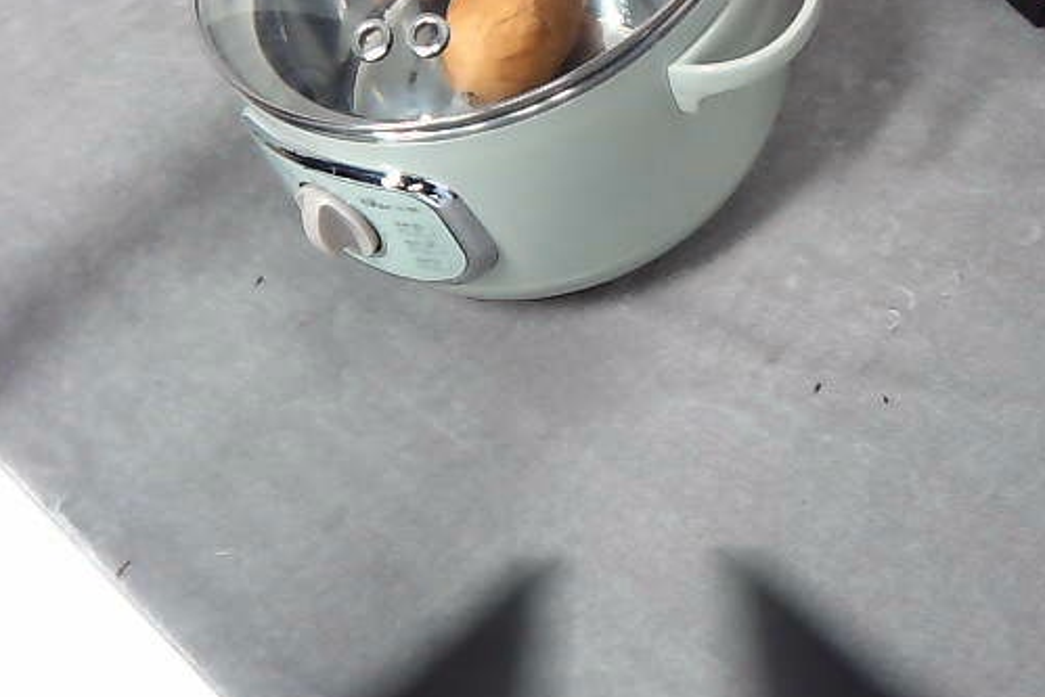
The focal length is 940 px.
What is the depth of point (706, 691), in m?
0.364
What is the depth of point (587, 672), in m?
0.377
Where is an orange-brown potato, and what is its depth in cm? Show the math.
Pixel: (518, 5)
Edges: (451, 5), (582, 22)
Size in pixels = √((582 − 451)² + (22 − 5)²) = 132 px
Real size ≈ 6.2 cm
Depth = focal length × real size / size in pixels = 940 × 6.2 / 132 = 44.2 cm
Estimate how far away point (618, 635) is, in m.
0.381
